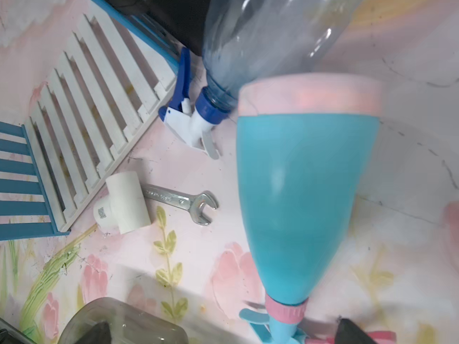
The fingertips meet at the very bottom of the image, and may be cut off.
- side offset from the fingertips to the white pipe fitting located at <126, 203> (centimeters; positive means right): -10.3
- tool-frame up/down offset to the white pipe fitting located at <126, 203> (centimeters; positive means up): -3.1
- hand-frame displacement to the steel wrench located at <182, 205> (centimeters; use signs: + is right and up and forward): [-4.3, -3.3, 16.5]
